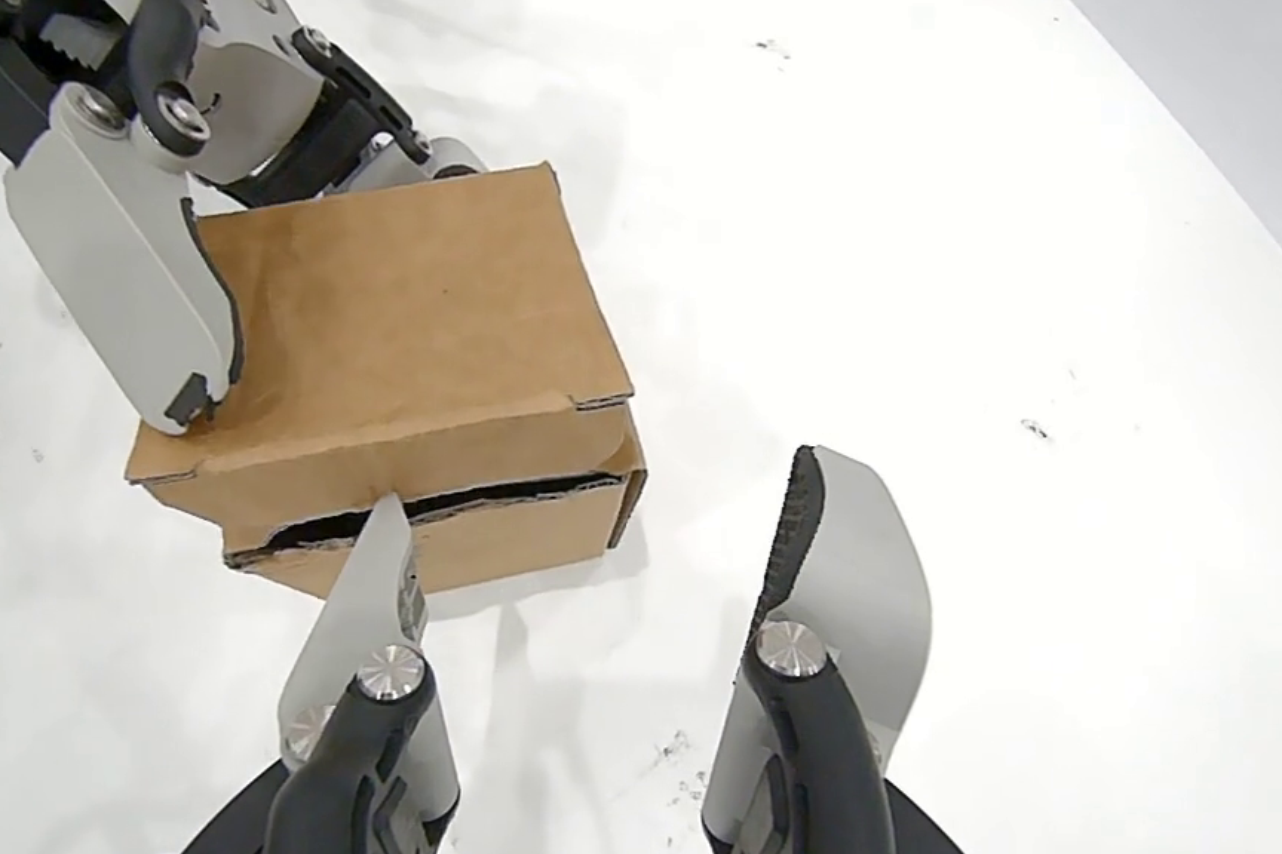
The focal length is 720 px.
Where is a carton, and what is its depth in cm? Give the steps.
Position in the image: (411, 372)
Opposite edges: (136, 434), (618, 357)
Apparent span = sqrt((618 - 136)**2 + (434 - 357)**2) = 488 px
Physical span ~ 8.0 cm
Distance = focal length * physical span / apparent span = 720 * 8.0 / 488 = 11.8 cm
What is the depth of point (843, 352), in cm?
24.7
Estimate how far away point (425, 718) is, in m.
0.09
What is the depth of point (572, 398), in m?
0.12
